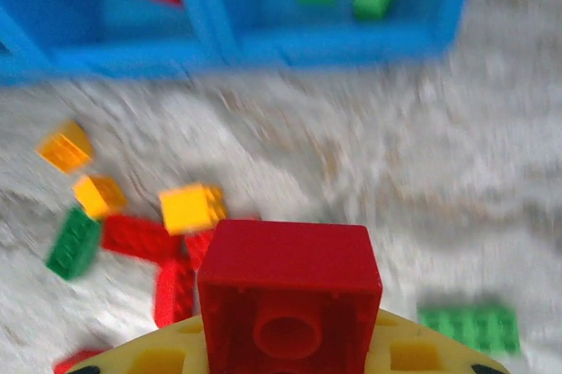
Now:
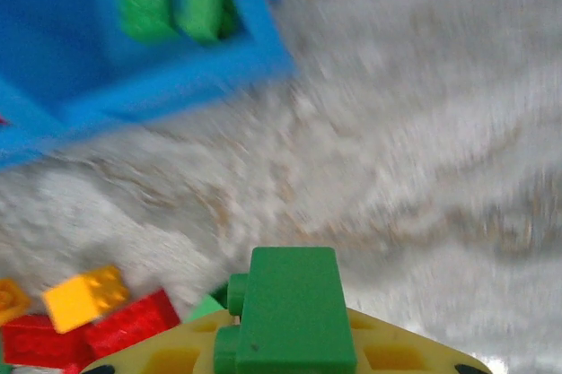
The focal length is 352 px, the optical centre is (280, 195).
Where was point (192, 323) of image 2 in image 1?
on the gripper
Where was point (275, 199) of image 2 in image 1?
[382, 162]
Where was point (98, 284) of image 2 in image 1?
[213, 198]
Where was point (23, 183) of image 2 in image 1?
[147, 97]
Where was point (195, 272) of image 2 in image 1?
[293, 208]
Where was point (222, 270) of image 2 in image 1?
[318, 211]
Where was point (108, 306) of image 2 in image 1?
[217, 218]
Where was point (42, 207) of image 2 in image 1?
[160, 122]
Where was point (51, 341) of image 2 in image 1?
[150, 238]
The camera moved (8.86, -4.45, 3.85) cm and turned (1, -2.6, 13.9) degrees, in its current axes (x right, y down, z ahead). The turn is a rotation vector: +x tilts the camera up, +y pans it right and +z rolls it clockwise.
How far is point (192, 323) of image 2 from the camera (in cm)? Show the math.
Match in image 1: it moves with the camera, so can't triangulate
Depth by eye ~ 8.2 cm
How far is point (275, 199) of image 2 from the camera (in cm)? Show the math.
Match in image 1: (382, 162)
Lens distortion: small
Without the rotation = (382, 162) rotated by (-1, 2.6, -13.9) degrees = (389, 142)
Shift in x = 389 - 275 = 114 px
Pixels from centre = 389 - 280 = 109 px
Depth = (focal length * move right - pixels from centre * move ahead) / shift = (352 * 8.86 - 109 * 3.85) / 114 = (3118.72 - 419.65) / 114 = 2699.07 / 114 = 23.7 cm
